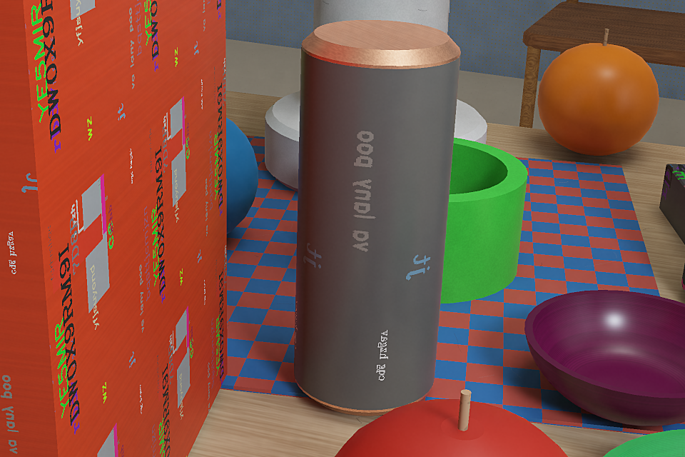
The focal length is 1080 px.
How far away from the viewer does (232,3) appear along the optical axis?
402.0 cm

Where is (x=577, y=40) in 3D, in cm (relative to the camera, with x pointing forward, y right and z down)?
(218.0, 47.5, -38.0)

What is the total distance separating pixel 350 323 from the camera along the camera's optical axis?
0.371 meters

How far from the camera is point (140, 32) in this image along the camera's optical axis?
272 millimetres

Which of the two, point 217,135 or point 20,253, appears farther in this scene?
point 217,135

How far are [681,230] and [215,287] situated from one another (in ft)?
0.927

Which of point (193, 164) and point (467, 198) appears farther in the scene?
point (467, 198)

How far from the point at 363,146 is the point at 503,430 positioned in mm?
115

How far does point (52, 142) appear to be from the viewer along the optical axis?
0.728ft

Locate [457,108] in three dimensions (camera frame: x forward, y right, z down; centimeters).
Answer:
(63.3, 6.7, -7.0)

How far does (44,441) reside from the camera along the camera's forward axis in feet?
0.788

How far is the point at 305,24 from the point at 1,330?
3.783 meters

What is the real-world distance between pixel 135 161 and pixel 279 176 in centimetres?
32.3

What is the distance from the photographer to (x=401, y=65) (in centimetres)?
33.6

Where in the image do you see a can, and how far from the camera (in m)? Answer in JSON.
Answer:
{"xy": [372, 211], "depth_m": 0.354}

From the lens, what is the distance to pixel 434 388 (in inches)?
16.10

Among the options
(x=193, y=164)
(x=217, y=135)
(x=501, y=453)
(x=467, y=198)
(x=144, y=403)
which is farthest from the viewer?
(x=467, y=198)

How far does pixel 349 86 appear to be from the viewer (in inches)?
13.38
